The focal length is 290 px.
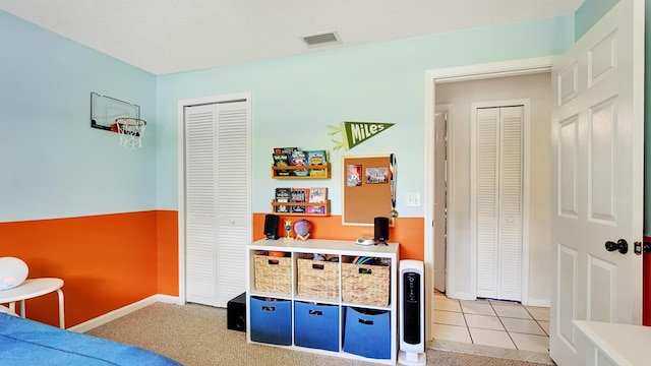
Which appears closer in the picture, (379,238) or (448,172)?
(379,238)

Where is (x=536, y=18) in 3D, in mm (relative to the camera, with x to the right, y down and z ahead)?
(1524, -1187, 2088)

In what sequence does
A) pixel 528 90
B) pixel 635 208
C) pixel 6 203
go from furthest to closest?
1. pixel 528 90
2. pixel 6 203
3. pixel 635 208

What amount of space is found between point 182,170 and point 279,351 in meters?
2.01

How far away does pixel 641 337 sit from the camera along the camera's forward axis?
1.02 m

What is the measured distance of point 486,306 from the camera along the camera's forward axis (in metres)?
3.03

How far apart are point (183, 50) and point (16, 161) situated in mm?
1474

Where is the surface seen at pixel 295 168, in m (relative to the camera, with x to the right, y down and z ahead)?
(-0.27, -0.13, 2.56)

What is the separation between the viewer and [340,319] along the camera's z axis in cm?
214

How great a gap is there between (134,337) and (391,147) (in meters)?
2.64

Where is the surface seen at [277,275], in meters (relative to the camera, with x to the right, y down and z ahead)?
(-0.38, 0.73, 2.29)

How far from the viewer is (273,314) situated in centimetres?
228

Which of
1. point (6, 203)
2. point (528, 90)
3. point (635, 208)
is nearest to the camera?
point (635, 208)

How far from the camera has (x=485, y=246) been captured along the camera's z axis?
319 cm

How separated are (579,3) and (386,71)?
1.30 metres

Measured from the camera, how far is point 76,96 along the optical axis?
7.95 ft

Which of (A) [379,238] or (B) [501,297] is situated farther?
(B) [501,297]

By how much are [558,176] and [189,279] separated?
338cm

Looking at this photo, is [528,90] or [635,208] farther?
[528,90]

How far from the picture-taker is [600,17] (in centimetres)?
174

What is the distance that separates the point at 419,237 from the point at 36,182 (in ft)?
9.73

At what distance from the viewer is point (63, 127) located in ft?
7.65

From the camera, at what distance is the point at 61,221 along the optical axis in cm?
231
